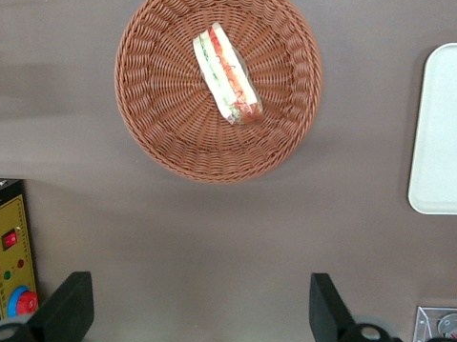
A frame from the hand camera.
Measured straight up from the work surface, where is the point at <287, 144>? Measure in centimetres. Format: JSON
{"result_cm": 4.9}
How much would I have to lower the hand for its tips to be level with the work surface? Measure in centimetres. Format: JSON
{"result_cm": 43.7}
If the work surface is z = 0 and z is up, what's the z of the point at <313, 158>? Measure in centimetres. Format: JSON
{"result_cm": 0.0}
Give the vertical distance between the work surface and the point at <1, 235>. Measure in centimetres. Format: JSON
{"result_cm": 8.3}
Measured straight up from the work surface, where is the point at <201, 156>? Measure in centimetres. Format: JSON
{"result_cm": 2.1}
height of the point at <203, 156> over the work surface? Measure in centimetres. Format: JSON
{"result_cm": 2.1}
